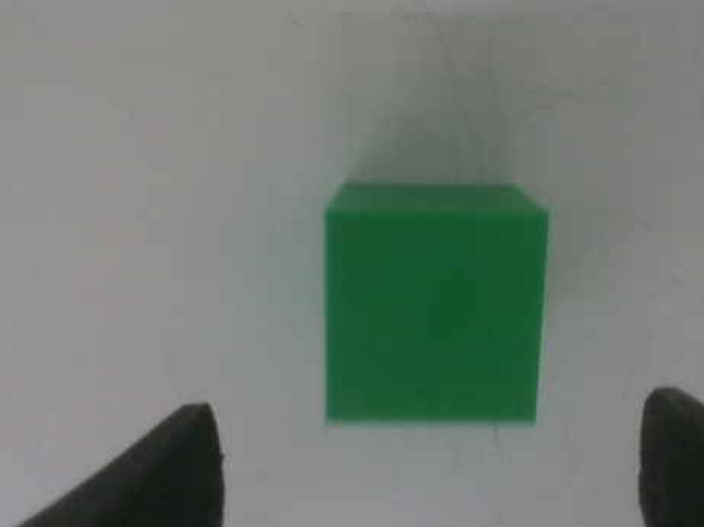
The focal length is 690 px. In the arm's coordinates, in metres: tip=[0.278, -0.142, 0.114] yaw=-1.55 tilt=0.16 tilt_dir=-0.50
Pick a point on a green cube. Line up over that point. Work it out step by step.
Green cube: pixel (436, 245)
Spot straight below the gripper: (418, 373)
Offset right in the image ~ 0.005 m
Offset up in the image ~ 0.029 m
Image right, in the arm's axes = (cos(yaw), sin(yaw)) = (cos(-1.55), sin(-1.55)) = (0.021, -1.000)
Image up, in the arm's axes = (-sin(yaw), cos(yaw)) = (1.000, 0.021)
Move = offset right * image right + offset up * image up = 0.005 * (0.021, -1.000) + 0.029 * (1.000, 0.021) = (0.029, -0.004) m
Target = tip + move = (0.278, -0.142) + (0.029, -0.004) = (0.307, -0.146) m
Length of the move = sqrt(0.029**2 + (-0.004)**2) = 0.029 m
Lined up before the move (within 0.02 m)? 0.029 >= 0.02, so no
